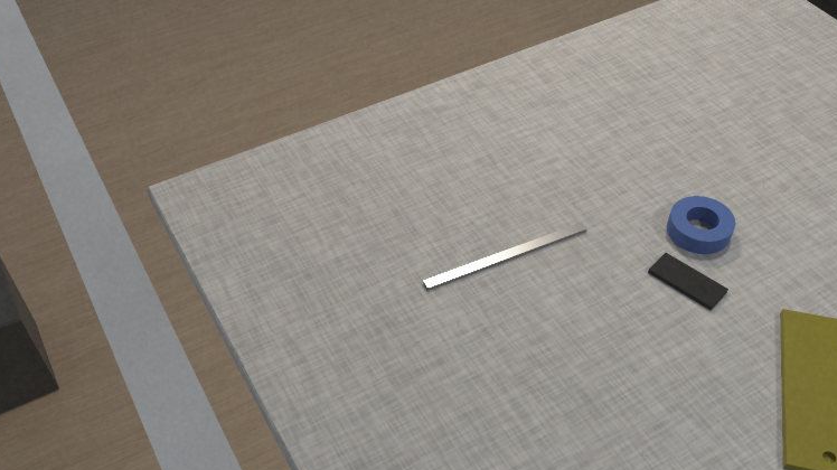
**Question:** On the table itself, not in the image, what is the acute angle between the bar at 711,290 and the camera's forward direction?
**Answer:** Approximately 47°

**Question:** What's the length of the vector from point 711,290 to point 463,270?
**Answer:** Approximately 0.237 meters

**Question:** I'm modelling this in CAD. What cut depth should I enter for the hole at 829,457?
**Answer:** Approximately 0.005 meters

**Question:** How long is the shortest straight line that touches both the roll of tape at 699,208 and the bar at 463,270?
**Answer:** Approximately 0.082 meters

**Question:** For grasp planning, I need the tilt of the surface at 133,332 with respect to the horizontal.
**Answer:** Approximately 0°

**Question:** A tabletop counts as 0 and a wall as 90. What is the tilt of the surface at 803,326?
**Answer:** Approximately 0°

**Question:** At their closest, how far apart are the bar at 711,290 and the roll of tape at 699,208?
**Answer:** Approximately 0.020 meters

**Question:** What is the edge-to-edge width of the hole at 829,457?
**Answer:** Approximately 0.011 meters

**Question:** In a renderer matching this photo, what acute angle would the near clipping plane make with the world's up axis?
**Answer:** Approximately 47°

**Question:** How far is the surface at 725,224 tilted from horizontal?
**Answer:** Approximately 1°

